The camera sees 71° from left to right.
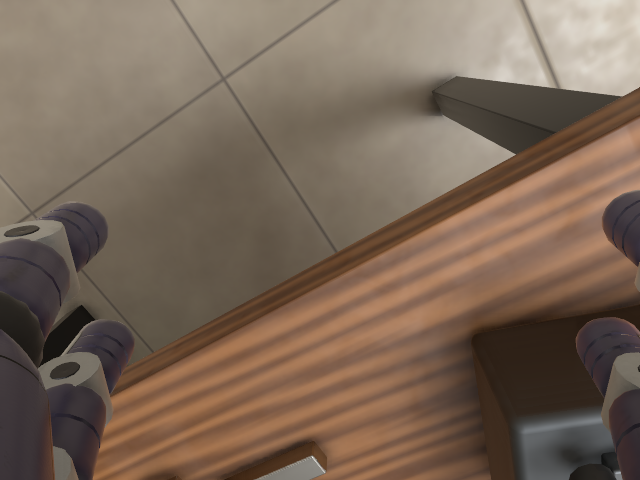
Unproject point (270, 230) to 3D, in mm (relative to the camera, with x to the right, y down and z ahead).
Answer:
(-122, -23, 1103)

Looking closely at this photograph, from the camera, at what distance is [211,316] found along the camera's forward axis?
1.20 meters

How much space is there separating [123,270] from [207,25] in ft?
2.09

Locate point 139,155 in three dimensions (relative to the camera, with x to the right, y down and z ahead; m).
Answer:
(-0.423, -0.198, 1.051)

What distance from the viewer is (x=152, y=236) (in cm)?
112.6

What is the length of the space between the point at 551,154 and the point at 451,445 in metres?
0.26

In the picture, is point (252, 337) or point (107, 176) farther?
point (107, 176)

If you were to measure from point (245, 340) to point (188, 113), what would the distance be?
0.78 metres

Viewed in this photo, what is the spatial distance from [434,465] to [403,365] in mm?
113

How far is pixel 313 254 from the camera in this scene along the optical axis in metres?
1.12

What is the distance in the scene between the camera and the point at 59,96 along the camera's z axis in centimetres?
101.1

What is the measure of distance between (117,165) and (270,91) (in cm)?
40.8

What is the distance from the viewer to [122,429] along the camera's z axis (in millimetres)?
408

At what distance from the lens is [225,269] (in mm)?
1149

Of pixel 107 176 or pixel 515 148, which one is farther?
pixel 107 176

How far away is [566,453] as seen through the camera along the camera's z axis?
0.864ft

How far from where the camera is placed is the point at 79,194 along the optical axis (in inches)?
43.11

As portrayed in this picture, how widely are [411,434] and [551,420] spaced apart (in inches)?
6.26

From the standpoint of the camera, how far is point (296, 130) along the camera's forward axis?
3.315 feet

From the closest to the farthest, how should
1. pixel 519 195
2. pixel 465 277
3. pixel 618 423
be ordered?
pixel 618 423, pixel 519 195, pixel 465 277

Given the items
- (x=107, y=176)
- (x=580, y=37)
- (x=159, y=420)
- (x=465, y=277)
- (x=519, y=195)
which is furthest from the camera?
(x=107, y=176)

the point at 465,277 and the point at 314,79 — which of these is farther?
the point at 314,79

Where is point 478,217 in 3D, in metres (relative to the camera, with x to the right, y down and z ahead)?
(0.112, -0.016, 0.317)
